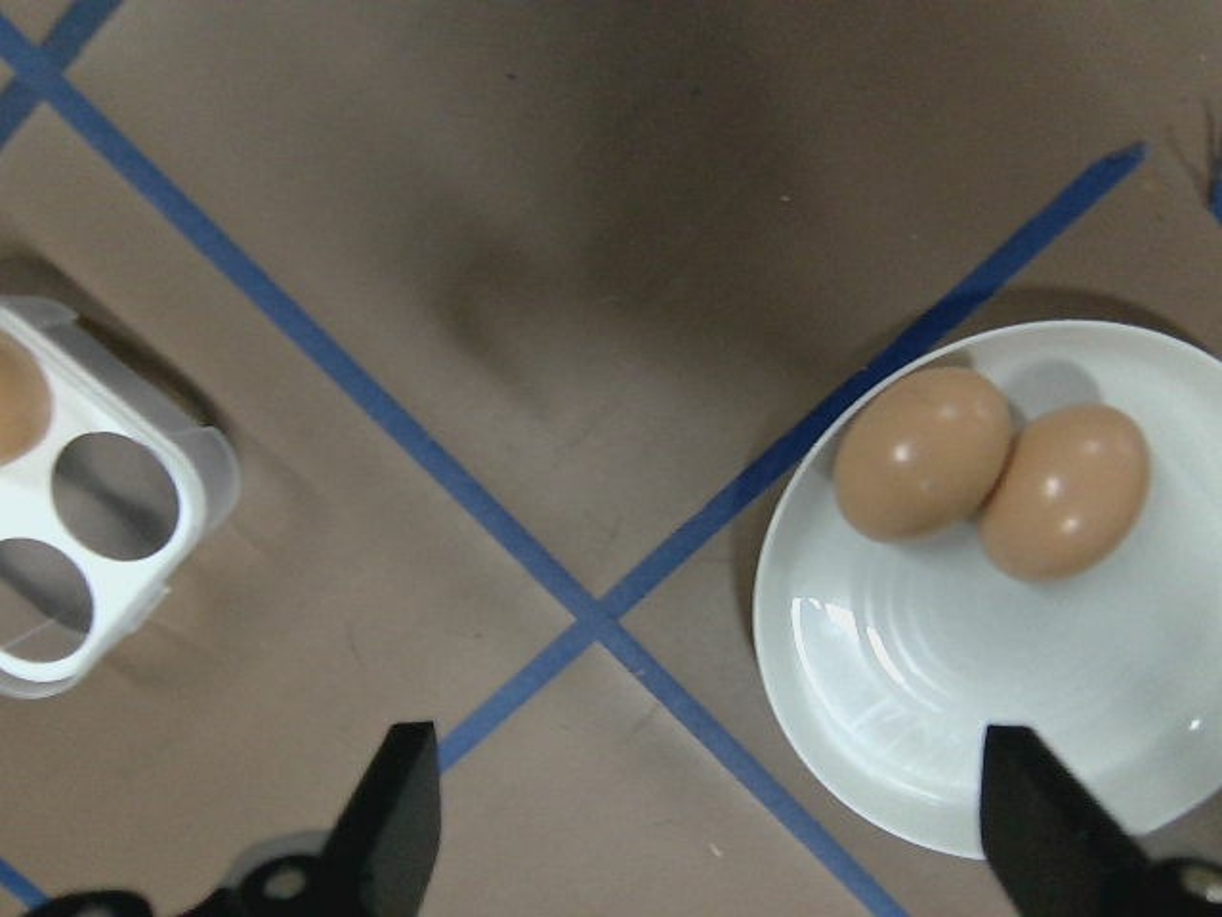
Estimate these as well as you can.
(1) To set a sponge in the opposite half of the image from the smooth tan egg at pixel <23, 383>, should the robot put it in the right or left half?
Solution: right
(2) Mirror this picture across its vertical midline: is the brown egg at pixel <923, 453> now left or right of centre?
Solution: left
